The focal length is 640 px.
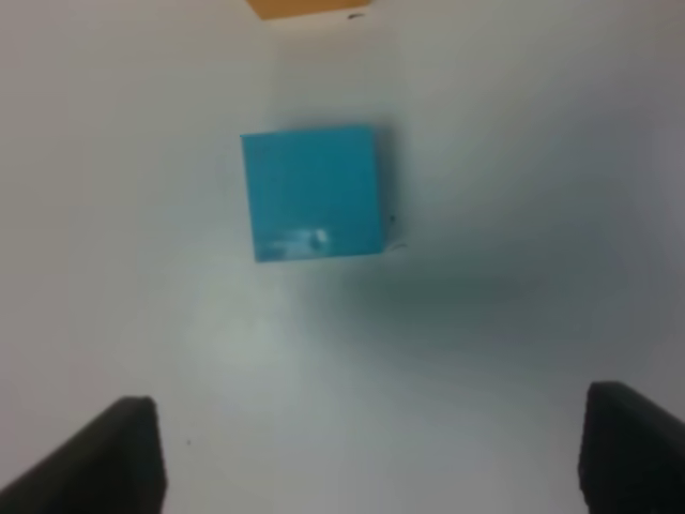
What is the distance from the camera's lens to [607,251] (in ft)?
0.725

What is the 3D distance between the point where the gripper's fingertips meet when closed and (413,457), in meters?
0.117

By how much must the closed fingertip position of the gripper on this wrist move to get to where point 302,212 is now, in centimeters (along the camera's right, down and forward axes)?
(-1.6, -4.5, 7.3)

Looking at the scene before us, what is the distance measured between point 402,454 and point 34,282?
15.0 centimetres

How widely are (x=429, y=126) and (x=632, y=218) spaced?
0.247 ft

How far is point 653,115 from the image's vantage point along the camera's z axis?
0.720ft

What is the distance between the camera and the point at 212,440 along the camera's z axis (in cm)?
23.6

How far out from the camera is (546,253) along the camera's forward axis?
22.3 cm

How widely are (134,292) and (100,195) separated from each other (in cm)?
3.8

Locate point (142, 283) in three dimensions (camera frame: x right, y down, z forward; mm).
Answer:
(-73, 8, 239)

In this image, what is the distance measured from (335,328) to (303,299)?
0.051 ft

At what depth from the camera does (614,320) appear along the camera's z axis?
221 mm

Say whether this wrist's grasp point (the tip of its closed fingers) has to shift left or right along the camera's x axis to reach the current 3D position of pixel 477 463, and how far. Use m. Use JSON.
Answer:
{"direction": "right", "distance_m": 0.043}

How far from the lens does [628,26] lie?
22.1cm

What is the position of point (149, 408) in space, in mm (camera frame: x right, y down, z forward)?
(-33, 26, 114)

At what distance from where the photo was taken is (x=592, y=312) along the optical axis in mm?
221

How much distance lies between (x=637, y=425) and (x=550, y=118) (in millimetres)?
148

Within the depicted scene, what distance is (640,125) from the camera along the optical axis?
22.0cm

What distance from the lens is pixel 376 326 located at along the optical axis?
0.753 feet

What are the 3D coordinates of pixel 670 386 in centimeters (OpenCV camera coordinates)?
(11.1, 4.2, 21.9)

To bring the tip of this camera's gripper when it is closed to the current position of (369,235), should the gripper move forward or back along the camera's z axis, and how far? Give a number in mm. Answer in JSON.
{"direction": "forward", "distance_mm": 73}

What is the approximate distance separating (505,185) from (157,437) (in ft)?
0.495
